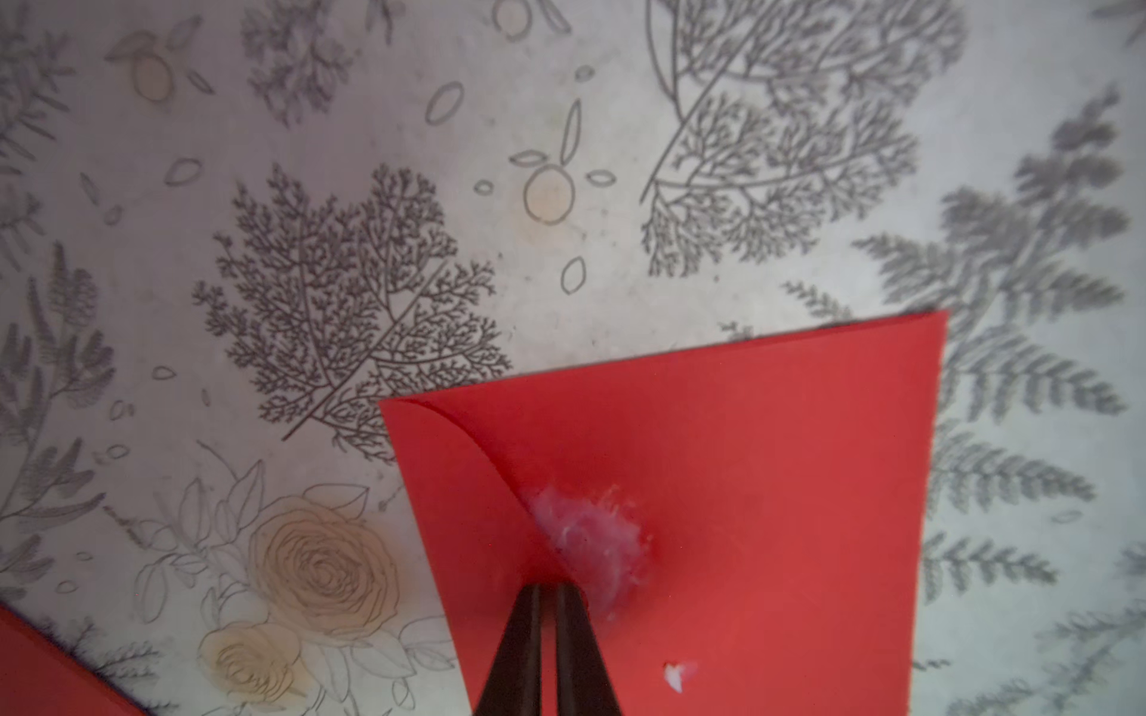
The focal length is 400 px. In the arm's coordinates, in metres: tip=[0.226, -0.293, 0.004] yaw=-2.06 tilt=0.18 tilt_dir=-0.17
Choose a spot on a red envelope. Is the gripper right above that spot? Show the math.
Red envelope: at (745, 464)
Going straight down, the gripper lands at: (559, 598)
Gap right in the picture ~ 0.037 m
Gap up in the picture ~ 0.037 m
Picture right, in the arm's axes = (cos(yaw), sin(yaw)) = (cos(-2.06), sin(-2.06)) = (-0.470, -0.883)
Picture up, in the arm's axes = (-sin(yaw), cos(yaw)) = (0.883, -0.470)
Move = gap right * picture right + gap up * picture up = 0.037 * (-0.470, -0.883) + 0.037 * (0.883, -0.470) = (0.015, -0.050) m
New position = tip + move = (0.226, -0.293) + (0.015, -0.050) = (0.241, -0.343) m
Distance to move = sqrt(0.015**2 + (-0.050)**2) = 0.052 m
Lined up (within 0.02 m)? 0.052 >= 0.02, so no
